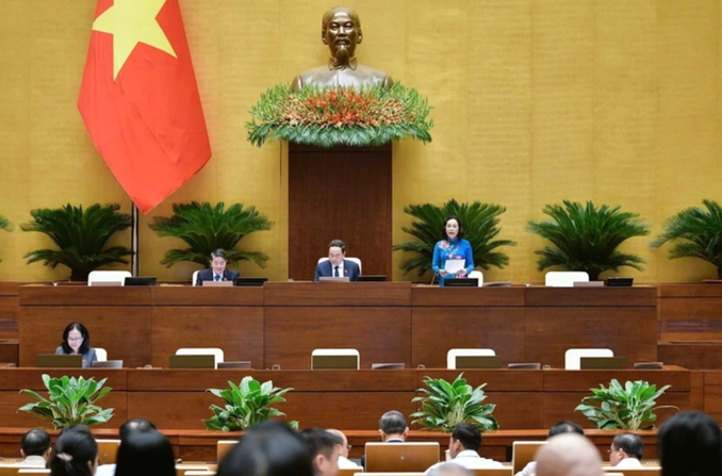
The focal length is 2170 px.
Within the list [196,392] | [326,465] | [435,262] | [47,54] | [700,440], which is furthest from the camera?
[47,54]

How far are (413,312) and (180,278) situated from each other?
5.92 metres

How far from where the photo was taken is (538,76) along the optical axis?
82.3ft

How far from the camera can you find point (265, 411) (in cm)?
1531

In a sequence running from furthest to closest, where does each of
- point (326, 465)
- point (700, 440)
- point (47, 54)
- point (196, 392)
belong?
1. point (47, 54)
2. point (196, 392)
3. point (326, 465)
4. point (700, 440)

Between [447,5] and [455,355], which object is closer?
[455,355]

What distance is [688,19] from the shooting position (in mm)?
24899

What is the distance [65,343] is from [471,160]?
26.0 ft

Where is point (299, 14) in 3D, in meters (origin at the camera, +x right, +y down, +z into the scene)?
(-0.71, -2.60, 25.14)

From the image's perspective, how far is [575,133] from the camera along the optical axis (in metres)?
25.0

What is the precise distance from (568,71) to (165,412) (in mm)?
9287

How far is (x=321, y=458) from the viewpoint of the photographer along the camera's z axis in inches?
319

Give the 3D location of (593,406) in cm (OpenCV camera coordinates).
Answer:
(188, 136, 1748)

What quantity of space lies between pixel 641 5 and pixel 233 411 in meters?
11.2

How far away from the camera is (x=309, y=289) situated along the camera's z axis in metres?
19.3

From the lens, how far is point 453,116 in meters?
25.1

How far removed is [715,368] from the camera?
2103 centimetres

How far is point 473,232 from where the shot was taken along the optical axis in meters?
23.3

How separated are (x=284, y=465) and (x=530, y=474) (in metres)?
6.92

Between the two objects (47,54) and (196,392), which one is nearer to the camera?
(196,392)

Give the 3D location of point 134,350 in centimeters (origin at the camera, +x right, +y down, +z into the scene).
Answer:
(-203, 101, 1942)

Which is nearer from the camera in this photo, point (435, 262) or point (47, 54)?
point (435, 262)

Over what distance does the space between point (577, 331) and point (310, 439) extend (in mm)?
11414
